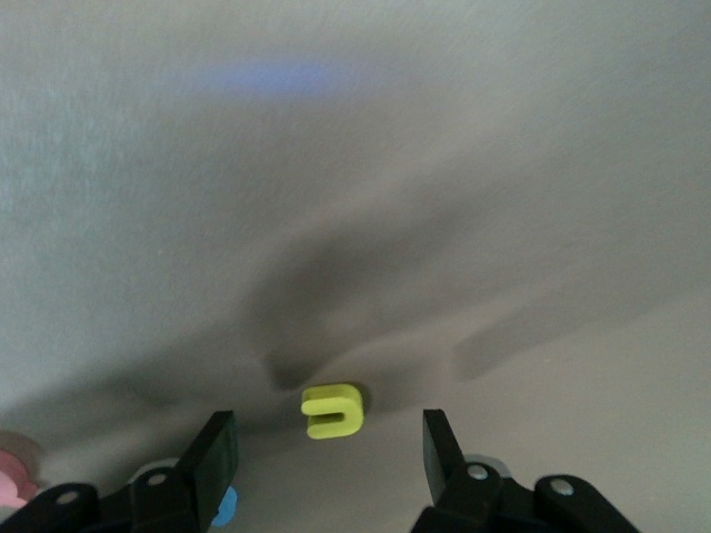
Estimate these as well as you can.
<question>checking depth order, the surface at <517, 390> or the surface at <211, 309> nearer the camera?
a. the surface at <517, 390>
b. the surface at <211, 309></question>
<answer>b</answer>
<question>Estimate the distance from the camera to the surface at <633, 434>.
a. 13 inches
b. 32 inches
c. 8 inches
d. 20 inches</question>
<answer>c</answer>
<question>How far away does the surface at <217, 277> sit from the point where this was shot?
a. 6 inches
b. 12 inches</question>
<answer>a</answer>
<question>Give me the range from the camera to the surface at <161, 90>.
a. 2 inches
b. 5 inches</question>
<answer>b</answer>
